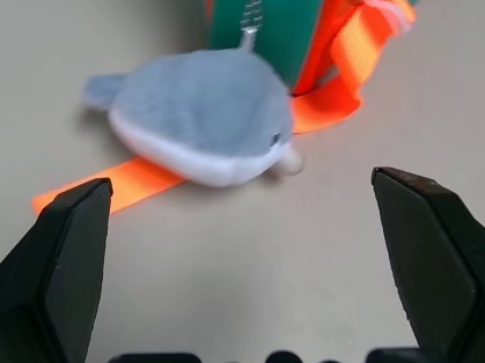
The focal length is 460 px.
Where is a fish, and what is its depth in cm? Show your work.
Position in the image: (203, 112)
Opposite edges: (127, 146), (287, 94)
Size in the image = sqrt((287 - 127)**2 + (146 - 94)**2) = 168 px
Real size ~ 8.0 cm
Depth = focal length * real size / size in the image = 460 * 8.0 / 168 = 21.9 cm
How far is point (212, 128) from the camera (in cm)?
20.8
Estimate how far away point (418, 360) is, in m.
0.066
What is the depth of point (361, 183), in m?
0.260
